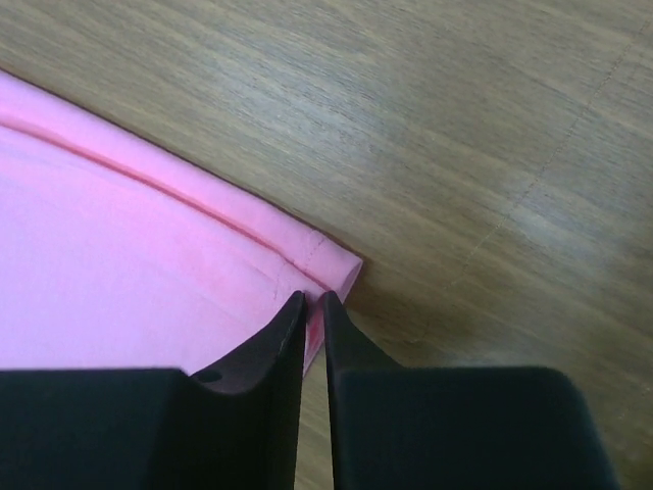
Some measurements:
Question: Work out how far point (20, 195) is from the camera's viewpoint. A rough figure will do. Tell me briefly.
Answer: The distance between the lens and point (20, 195) is 8 inches.

Question: What's the camera depth reading for point (480, 291)? A rough figure will do. Tell me briefly.
Answer: The camera is separated from point (480, 291) by 6 inches.

Question: In this picture, how far from the camera is point (453, 87)? A rough figure will do. Tell me briefly.
Answer: The image puts point (453, 87) at a depth of 6 inches.

Question: Would point (607, 263) be farther from the viewpoint than point (159, 316)?
Answer: No

Question: Estimate how far from the lens point (178, 240) is. A rough figure will do. Use a full sentence.
Answer: In this image, the depth of point (178, 240) is roughly 7 inches.

Question: In this picture, how far from the camera is point (99, 64)? A rough figure will do. Tell me briefly.
Answer: The image puts point (99, 64) at a depth of 7 inches.

